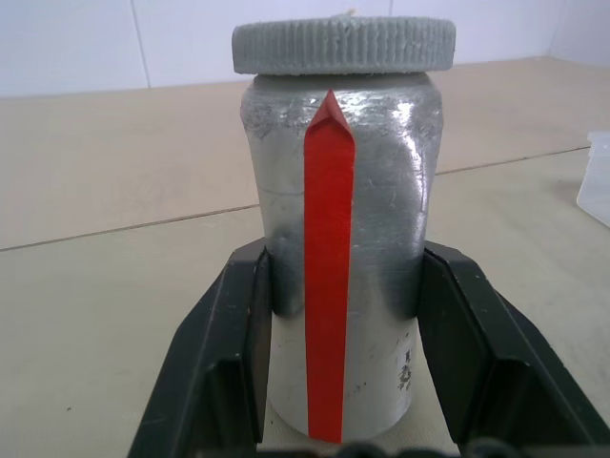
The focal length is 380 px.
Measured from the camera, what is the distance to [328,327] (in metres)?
0.08

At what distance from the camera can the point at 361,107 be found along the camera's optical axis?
66 millimetres

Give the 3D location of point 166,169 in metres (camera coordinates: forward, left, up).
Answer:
(0.287, 0.106, 0.047)

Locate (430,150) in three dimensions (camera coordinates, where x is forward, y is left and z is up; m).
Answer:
(0.073, -0.025, 0.016)

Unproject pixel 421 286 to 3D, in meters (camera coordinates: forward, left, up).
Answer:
(0.087, -0.027, -0.013)

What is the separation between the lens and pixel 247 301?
68mm

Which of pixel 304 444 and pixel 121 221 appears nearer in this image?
pixel 304 444

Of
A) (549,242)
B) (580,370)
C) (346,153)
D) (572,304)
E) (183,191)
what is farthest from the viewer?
(183,191)

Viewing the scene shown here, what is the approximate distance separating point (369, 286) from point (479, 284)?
0.070ft

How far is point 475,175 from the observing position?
0.918ft

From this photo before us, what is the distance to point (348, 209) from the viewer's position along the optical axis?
0.233ft

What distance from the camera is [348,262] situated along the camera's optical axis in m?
0.07

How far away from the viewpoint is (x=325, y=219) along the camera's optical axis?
0.07 m

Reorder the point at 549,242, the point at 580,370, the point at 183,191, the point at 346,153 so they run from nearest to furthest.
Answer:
the point at 346,153, the point at 580,370, the point at 549,242, the point at 183,191

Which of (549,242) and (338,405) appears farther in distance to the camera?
(549,242)

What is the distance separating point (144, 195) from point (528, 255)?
23.6 cm

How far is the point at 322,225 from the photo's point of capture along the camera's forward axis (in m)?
0.07

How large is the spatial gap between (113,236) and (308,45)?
0.18 m

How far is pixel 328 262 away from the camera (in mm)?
75

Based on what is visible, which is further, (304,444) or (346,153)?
(304,444)

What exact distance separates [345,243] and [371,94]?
2.8 cm
